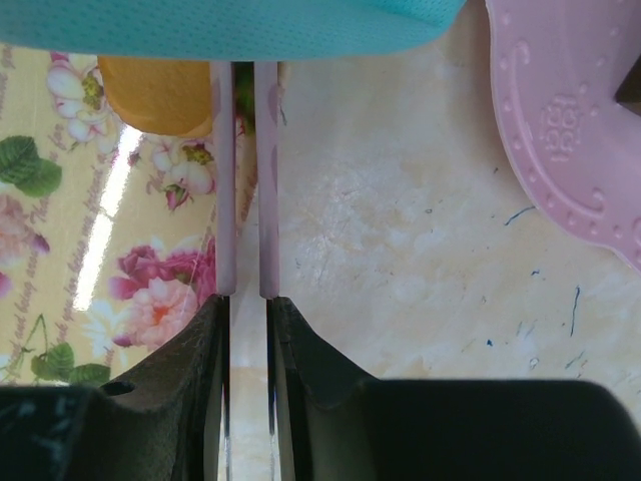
### my fingertips and the teal cloth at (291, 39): how far apart?
~87 millimeters

### In gripper-forward terms, how far away is the floral tray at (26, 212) from the tips?
~22 millimeters

### How far laterally do the gripper fingers have to travel to be aligned with the floral tray?
left by 77 millimeters

